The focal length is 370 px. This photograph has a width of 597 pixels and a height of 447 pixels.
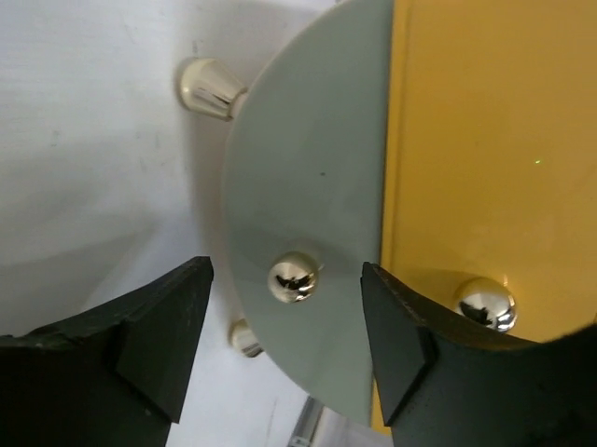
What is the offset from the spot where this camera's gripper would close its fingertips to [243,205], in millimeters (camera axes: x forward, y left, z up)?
(16, 19, 26)

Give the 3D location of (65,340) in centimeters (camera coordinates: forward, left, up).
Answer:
(6.3, 4.1, -2.0)

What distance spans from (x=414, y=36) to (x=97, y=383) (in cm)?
12.3

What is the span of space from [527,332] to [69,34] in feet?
0.637

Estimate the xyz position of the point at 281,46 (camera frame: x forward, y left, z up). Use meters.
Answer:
(0.267, 0.013, 0.133)

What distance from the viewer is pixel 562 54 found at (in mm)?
104

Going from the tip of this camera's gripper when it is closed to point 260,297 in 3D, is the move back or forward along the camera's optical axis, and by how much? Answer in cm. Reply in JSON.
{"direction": "forward", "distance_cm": 3.8}

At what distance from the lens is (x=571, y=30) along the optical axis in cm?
10.1

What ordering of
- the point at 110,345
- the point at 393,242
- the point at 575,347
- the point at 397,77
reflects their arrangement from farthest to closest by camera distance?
1. the point at 393,242
2. the point at 397,77
3. the point at 110,345
4. the point at 575,347

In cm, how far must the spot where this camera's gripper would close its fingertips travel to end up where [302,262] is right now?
1.3

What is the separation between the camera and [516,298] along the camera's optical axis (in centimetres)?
13.7

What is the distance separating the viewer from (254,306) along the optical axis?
19.2cm

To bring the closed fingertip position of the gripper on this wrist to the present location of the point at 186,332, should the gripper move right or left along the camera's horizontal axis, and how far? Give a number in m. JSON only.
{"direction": "left", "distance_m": 0.031}

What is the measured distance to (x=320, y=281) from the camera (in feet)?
0.556

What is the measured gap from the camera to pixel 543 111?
110 millimetres

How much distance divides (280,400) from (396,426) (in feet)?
0.926

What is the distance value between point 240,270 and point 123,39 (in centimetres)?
11.0

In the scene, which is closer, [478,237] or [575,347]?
[575,347]

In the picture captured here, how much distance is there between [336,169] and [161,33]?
0.312 ft

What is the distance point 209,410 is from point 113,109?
18.1 centimetres

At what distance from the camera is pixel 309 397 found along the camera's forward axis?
17.70 inches

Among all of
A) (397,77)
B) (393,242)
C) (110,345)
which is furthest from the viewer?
(393,242)

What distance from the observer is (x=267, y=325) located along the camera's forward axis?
19.6cm

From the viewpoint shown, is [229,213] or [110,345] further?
[229,213]

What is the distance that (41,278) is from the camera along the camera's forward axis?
11.5cm

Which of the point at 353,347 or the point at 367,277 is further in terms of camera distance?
the point at 353,347

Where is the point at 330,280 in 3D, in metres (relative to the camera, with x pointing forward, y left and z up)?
(0.167, -0.015, -0.025)
